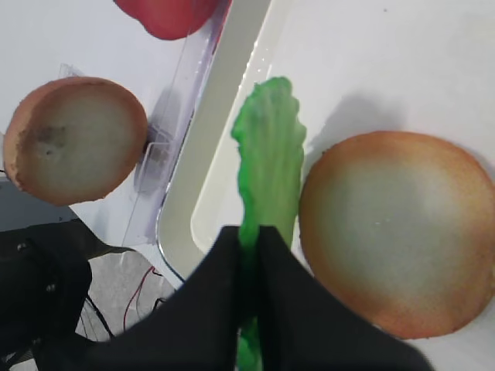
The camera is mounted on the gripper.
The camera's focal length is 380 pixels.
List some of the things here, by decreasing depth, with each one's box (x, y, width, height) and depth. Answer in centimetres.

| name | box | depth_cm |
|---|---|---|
| brown bread bun | [3, 77, 144, 129] | 24.8 |
| red tomato | [114, 0, 107, 40] | 21.2 |
| white tray | [161, 0, 334, 371] | 20.4 |
| brown bread bun | [299, 131, 196, 208] | 17.7 |

